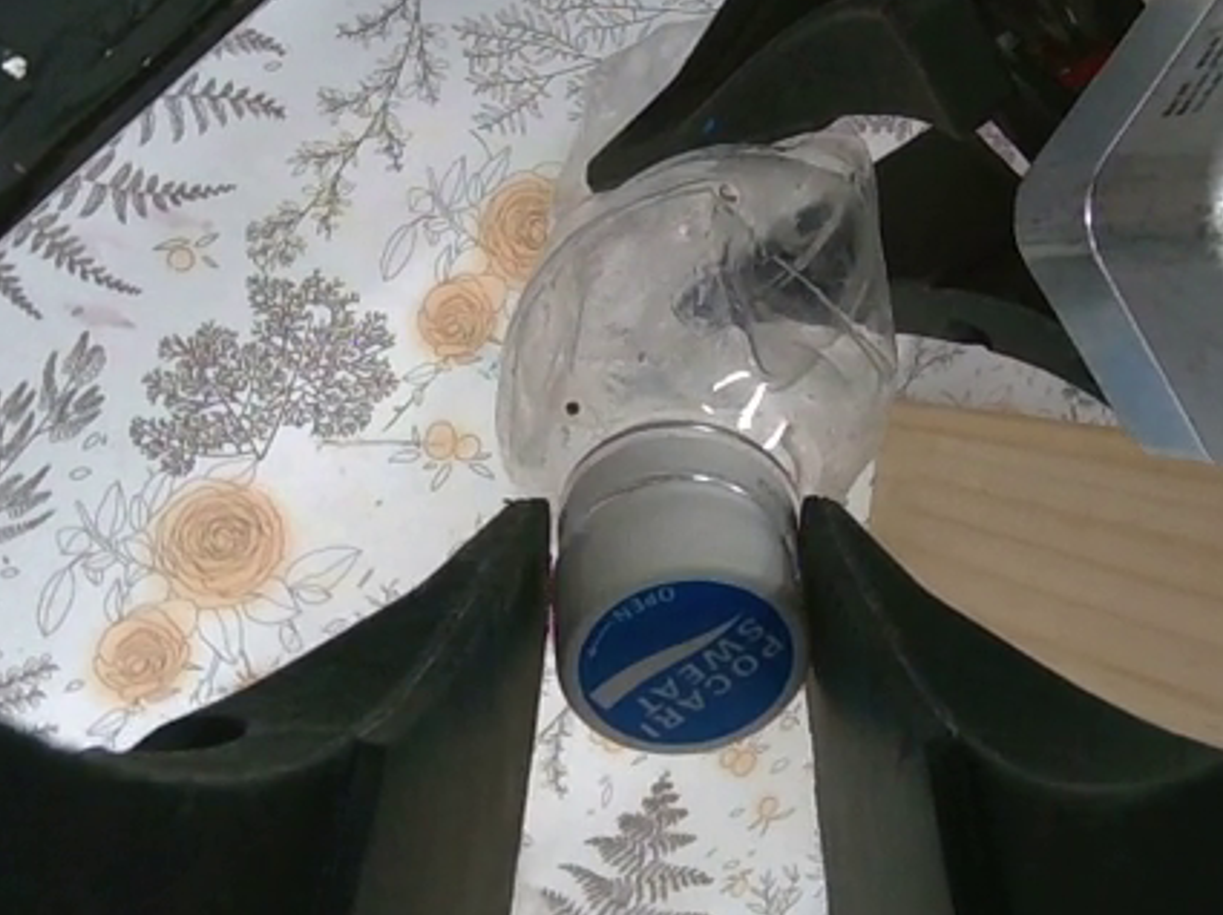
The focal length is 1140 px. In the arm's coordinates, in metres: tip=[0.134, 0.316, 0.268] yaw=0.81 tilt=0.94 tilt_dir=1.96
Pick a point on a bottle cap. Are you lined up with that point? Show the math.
Bottle cap: pixel (680, 628)
Going straight down, the gripper lands at: (672, 526)
Gap right in the picture ≈ -0.010 m
Gap up in the picture ≈ -0.008 m
Picture right, in the arm's axes = (cos(yaw), sin(yaw)) = (cos(0.81), sin(0.81)) = (0.689, 0.724)
Picture up, in the arm's axes = (-sin(yaw), cos(yaw)) = (-0.724, 0.689)
Move = gap right * picture right + gap up * picture up = -0.010 * (0.689, 0.724) + (-0.008) * (-0.724, 0.689) = (-0.001, -0.013) m
New position = tip + move = (0.134, 0.316) + (-0.001, -0.013) = (0.133, 0.303) m
Distance to move = sqrt((-0.001)^2 + (-0.013)^2) = 0.013 m
Lined up (within 0.02 m)? 0.013 < 0.02, so yes
